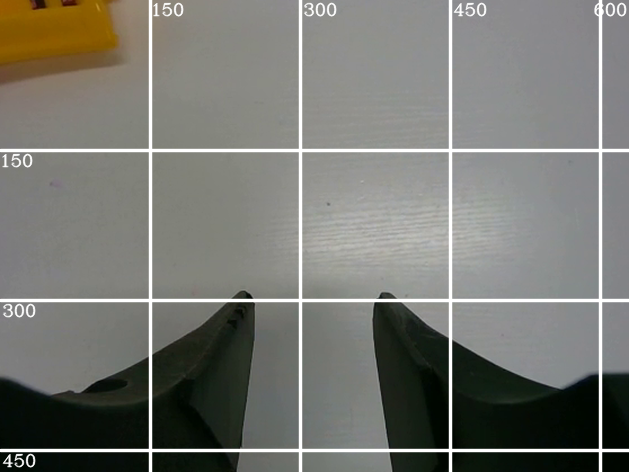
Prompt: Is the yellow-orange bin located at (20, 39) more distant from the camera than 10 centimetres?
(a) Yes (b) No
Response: a

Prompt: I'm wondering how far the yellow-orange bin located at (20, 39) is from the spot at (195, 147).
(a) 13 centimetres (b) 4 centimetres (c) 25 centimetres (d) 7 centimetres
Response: a

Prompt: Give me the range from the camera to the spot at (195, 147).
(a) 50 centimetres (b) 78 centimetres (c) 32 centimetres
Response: c

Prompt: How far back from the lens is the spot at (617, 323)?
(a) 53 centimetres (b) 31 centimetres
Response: b

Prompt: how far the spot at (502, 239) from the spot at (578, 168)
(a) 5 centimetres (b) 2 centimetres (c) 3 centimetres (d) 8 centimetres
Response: d

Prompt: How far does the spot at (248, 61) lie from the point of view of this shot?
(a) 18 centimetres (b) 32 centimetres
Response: b

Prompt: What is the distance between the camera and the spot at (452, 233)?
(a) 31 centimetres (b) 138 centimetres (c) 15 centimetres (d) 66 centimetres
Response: a

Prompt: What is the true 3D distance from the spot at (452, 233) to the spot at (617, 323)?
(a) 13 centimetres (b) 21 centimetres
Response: a

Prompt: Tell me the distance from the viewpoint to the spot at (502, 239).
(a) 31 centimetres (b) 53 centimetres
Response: a

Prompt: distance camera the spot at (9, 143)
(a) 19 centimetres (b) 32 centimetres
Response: b

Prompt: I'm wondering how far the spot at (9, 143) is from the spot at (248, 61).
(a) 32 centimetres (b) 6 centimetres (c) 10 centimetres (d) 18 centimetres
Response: d

